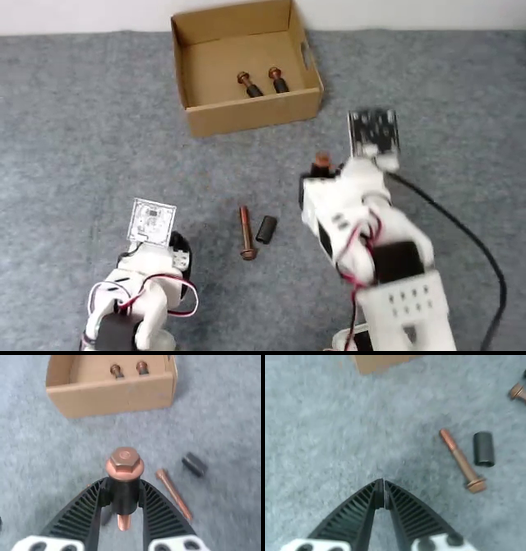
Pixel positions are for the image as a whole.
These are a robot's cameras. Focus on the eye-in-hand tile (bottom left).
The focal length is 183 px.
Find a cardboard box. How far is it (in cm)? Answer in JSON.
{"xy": [109, 396], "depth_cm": 27.7}
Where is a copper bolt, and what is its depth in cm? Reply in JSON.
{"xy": [124, 463], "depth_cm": 10.8}
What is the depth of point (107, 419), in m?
0.318
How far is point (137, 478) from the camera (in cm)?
11.4
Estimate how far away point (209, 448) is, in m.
0.274
